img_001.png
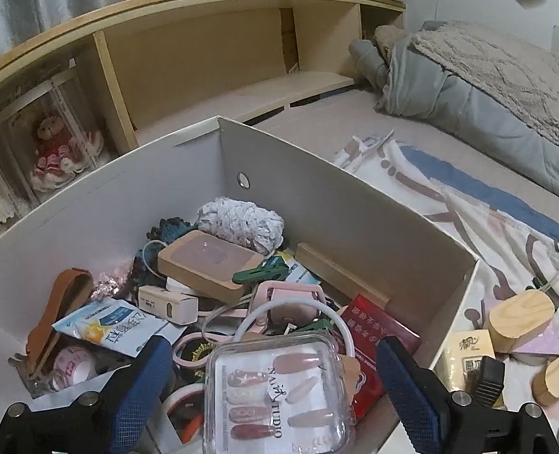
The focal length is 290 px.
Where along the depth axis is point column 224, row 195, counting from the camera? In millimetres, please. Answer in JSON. {"value_mm": 324}
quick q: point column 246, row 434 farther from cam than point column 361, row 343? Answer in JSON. {"value": false}
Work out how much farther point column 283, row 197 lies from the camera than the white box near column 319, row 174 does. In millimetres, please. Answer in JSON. {"value_mm": 45}
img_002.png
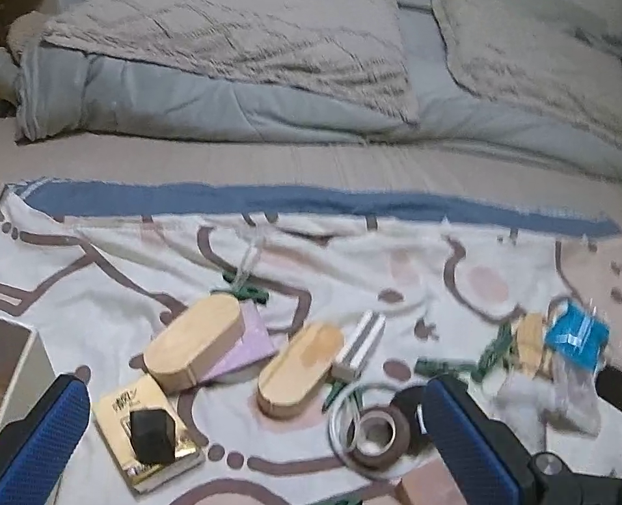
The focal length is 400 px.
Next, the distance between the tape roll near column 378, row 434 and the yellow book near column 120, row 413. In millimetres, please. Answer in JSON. {"value_mm": 179}
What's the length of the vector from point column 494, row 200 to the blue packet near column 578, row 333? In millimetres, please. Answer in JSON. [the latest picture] {"value_mm": 304}
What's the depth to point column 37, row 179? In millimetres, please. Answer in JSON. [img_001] {"value_mm": 371}
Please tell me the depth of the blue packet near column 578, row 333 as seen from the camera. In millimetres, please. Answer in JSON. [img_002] {"value_mm": 330}
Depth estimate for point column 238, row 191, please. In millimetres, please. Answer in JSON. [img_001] {"value_mm": 310}
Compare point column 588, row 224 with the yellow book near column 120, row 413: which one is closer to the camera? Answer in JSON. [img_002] {"value": "yellow book near column 120, row 413"}
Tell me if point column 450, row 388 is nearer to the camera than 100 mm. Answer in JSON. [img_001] {"value": false}
